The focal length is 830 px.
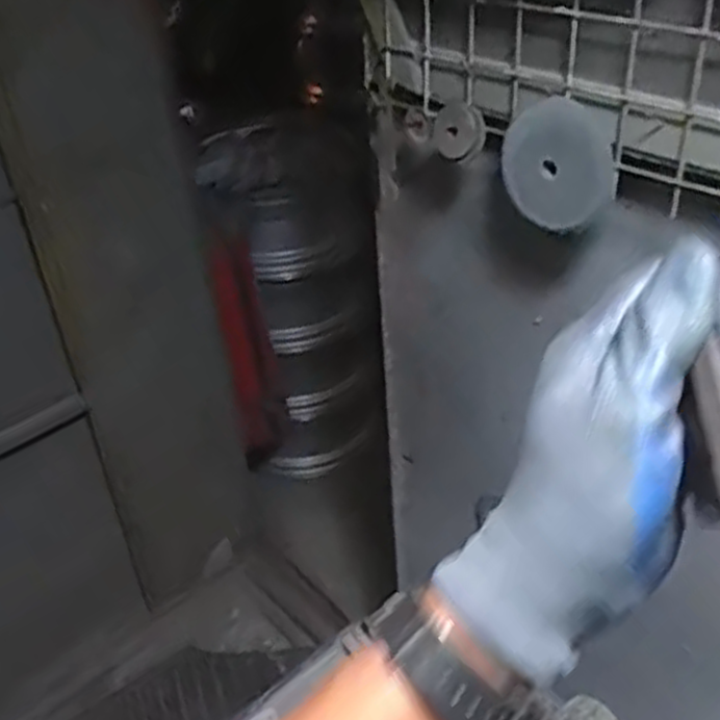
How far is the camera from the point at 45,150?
1.27 m

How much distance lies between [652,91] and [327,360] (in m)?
1.20

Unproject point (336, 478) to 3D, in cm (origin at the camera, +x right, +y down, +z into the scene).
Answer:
(-5.4, 27.3, 192.2)

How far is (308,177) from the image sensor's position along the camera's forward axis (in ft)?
5.43

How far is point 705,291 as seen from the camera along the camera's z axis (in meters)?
0.28

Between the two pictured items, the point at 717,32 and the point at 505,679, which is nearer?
the point at 505,679

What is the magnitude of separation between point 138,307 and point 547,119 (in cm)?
107.4

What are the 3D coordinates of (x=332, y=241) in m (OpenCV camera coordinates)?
(-0.056, -0.242, 1.689)

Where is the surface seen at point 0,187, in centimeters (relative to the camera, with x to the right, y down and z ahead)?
(-55.5, -26.6, 127.6)

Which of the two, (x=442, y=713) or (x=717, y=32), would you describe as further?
(x=717, y=32)

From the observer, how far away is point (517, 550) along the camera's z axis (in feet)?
0.93

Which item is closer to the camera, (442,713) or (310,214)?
(442,713)

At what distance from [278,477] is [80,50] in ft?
3.25

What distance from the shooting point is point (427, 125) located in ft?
2.51

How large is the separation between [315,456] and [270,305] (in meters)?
0.39

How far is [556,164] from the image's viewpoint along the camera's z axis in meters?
0.66

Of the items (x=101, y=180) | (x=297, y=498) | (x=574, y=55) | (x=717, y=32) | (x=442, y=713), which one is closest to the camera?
(x=442, y=713)

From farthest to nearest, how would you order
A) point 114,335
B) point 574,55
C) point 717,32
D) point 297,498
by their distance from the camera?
point 297,498 → point 114,335 → point 574,55 → point 717,32

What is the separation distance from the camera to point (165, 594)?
5.443 ft

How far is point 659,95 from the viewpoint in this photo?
0.60m

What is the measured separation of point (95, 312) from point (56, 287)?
0.285 ft

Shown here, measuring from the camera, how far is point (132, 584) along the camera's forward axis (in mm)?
1634

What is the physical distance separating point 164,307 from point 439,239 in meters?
0.85
